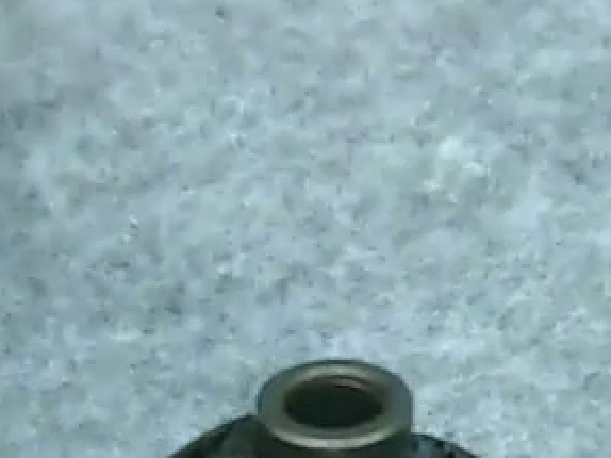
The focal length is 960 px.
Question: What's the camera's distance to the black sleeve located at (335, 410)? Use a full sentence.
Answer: In camera coordinates, the black sleeve located at (335, 410) has a depth of 4.6 inches.

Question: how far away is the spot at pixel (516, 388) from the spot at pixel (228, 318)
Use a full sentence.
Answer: The Euclidean distance from the spot at pixel (228, 318) to the spot at pixel (516, 388) measures 1.9 inches.

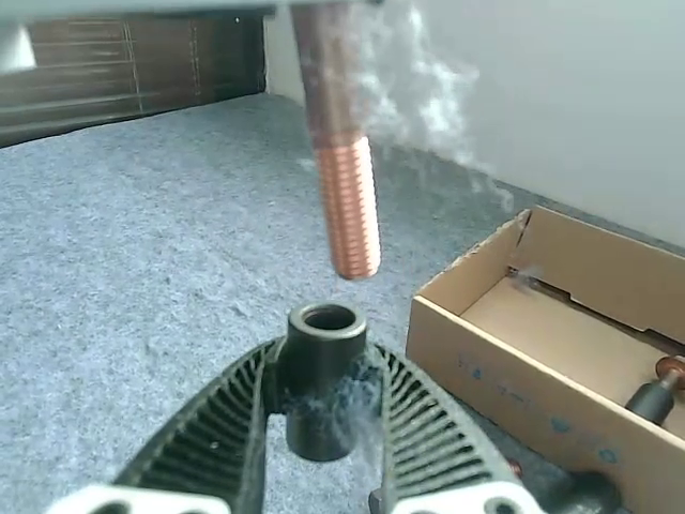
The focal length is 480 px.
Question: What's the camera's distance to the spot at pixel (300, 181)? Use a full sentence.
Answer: In camera coordinates, the spot at pixel (300, 181) has a depth of 19.6 inches.

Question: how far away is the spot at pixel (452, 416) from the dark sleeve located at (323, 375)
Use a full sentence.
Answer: The Euclidean distance from the dark sleeve located at (323, 375) to the spot at pixel (452, 416) measures 1.1 inches.

